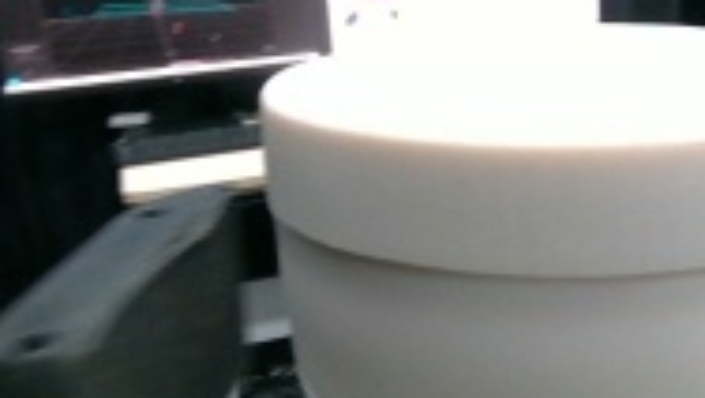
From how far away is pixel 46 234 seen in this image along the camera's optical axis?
1.789m

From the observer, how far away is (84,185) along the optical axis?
5.830 ft

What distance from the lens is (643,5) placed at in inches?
77.29

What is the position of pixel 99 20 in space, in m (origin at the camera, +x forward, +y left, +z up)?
(1.533, 0.443, 0.319)

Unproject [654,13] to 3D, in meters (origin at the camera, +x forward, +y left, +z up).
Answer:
(1.975, -0.767, 0.473)

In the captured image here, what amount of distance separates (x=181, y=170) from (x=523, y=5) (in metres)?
0.762

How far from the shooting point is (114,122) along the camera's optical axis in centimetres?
162.8

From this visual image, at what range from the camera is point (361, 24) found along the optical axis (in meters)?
1.633

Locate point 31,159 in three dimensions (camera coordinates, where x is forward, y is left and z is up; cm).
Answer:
(175.0, 63.2, 8.0)

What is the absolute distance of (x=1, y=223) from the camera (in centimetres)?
177.1

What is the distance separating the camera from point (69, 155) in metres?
1.759

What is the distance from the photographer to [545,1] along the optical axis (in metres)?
1.637

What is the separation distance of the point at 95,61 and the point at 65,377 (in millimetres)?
1559

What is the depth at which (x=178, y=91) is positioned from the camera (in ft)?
5.412
